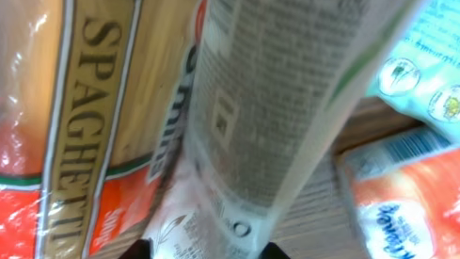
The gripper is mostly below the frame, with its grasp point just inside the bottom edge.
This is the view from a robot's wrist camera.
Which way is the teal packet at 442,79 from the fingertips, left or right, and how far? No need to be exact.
right: 3 in

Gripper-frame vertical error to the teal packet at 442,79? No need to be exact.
up: 2 in

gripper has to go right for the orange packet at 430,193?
yes

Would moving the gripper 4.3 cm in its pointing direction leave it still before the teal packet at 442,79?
no

